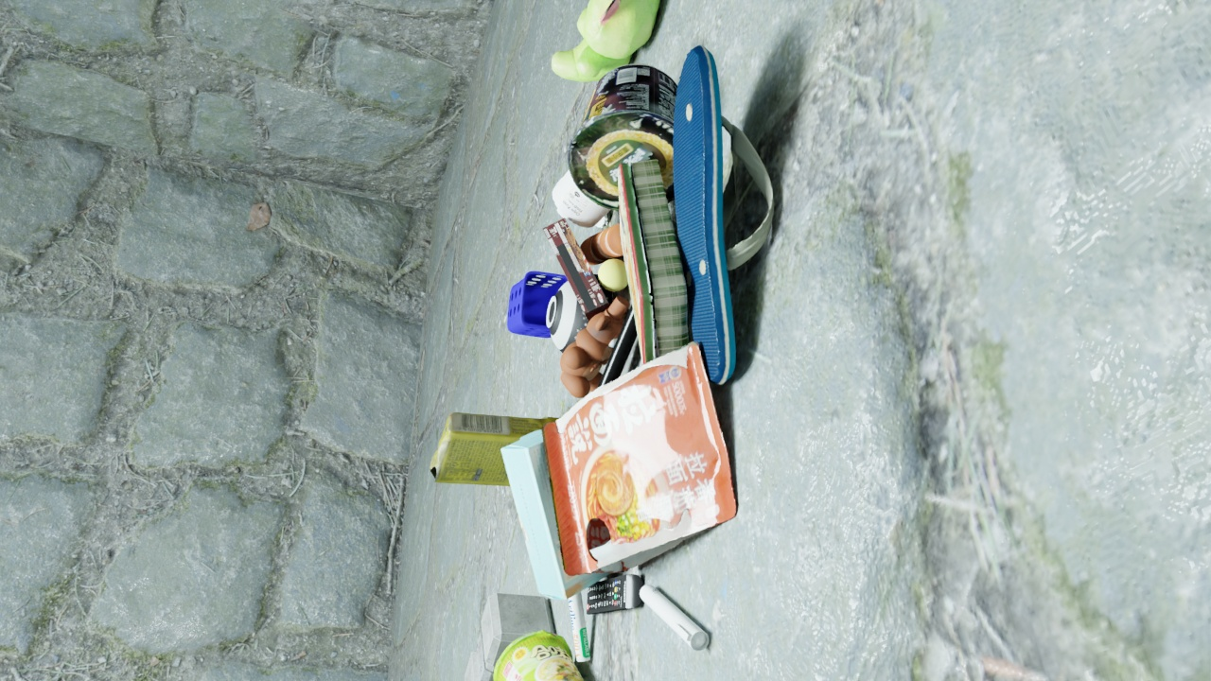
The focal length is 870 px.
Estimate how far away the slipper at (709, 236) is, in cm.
77.2
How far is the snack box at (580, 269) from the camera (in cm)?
109.2
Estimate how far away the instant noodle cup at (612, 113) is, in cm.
94.9
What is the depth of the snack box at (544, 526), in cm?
94.0
